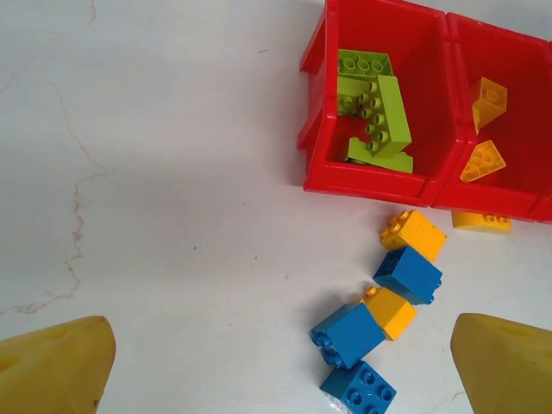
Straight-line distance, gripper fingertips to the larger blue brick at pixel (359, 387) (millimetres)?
around 172 mm
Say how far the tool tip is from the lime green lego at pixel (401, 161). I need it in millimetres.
around 248 mm
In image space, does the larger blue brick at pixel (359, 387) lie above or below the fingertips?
below
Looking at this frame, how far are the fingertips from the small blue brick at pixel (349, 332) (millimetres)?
around 172 mm
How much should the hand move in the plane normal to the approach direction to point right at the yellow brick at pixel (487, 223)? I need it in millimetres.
right by 201 mm; down by 84 mm
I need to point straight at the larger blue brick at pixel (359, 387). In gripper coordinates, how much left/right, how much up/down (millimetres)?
right by 54 mm; down by 140 mm
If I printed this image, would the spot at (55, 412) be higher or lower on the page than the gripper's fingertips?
lower
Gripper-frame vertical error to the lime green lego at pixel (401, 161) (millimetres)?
down by 23 mm
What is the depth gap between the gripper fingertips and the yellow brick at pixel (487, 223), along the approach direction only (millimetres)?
around 218 mm
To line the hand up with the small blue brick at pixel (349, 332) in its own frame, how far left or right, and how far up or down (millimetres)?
right by 51 mm; down by 118 mm
